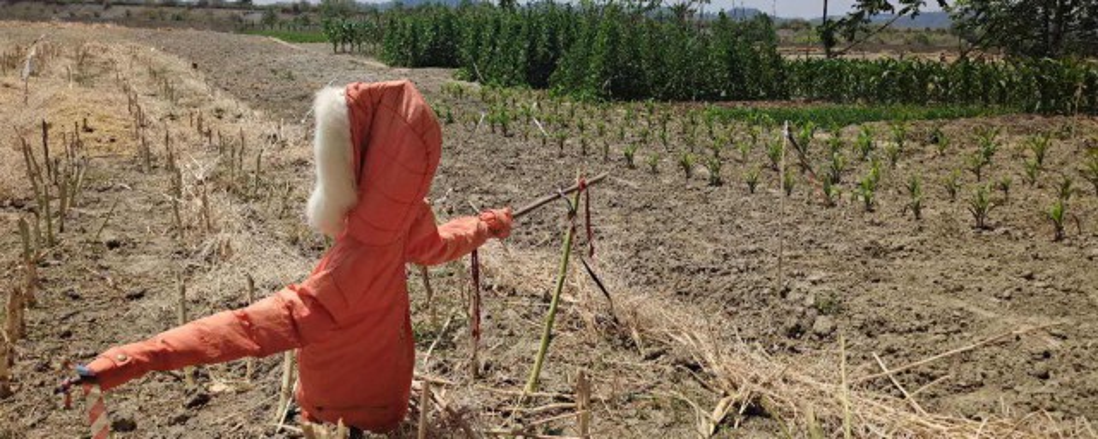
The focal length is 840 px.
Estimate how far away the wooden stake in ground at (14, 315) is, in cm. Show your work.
Opposite edges: (14, 287), (14, 342)
Actual span ≈ 22.3 cm
Apparent span = 342 − 287 = 55 px
Depth = focal length × actual span / apparent span = 840 × 22.3 / 55 = 340.6 cm
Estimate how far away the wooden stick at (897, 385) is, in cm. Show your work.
Opposite edges: (872, 353), (924, 415)
Actual span ≈ 29.7 cm
Apparent span = √((924 − 872)² + (415 − 353)²) = 81 px
Depth = focal length × actual span / apparent span = 840 × 29.7 / 81 = 308.0 cm
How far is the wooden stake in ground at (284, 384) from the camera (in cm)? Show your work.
Opposite edges: (291, 351), (280, 426)
Actual span ≈ 26.4 cm
Apparent span = √((291 − 280)² + (426 − 351)²) = 76 px
Depth = focal length × actual span / apparent span = 840 × 26.4 / 76 = 291.8 cm
